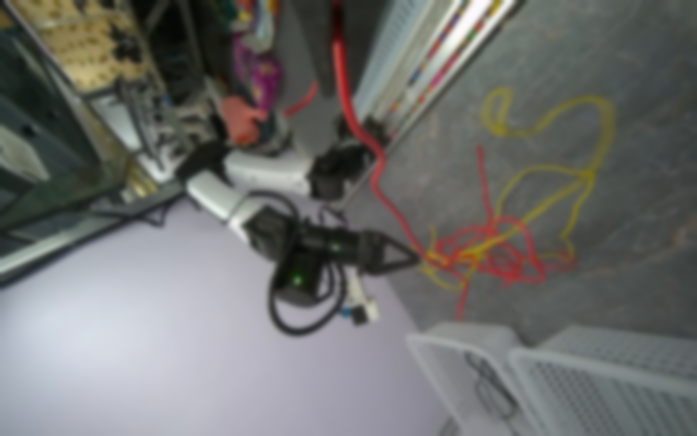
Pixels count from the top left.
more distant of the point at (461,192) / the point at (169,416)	The point at (169,416)
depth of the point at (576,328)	13.7 in
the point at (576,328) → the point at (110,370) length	36.6 in
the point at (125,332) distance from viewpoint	23.8 in
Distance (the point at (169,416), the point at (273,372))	9.7 in
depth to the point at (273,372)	26.7 in
